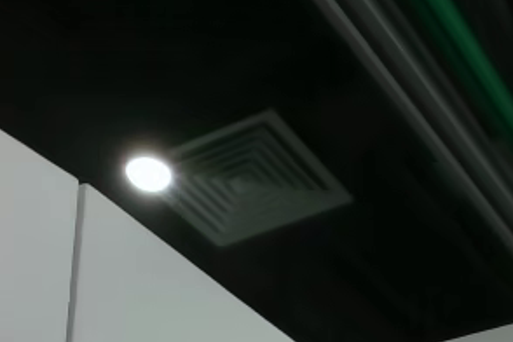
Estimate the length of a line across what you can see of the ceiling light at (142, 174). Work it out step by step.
Physical size ≈ 15.0 cm
Edge pixels: (126, 174), (171, 174)
Size in the image = 171 - 126 = 45 px
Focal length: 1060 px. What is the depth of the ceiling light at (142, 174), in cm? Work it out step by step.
Distance from the camera = focal length × physical size / size in the image = 1060 × 15.0 / 45 = 353.3 cm
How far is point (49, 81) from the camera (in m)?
3.03
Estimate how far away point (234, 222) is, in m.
3.87
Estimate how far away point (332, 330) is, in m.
4.77
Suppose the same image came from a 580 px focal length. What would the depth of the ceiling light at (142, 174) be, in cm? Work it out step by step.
Distance from the camera = focal length × physical size / size in the image = 580 × 15.0 / 45 = 193.3 cm
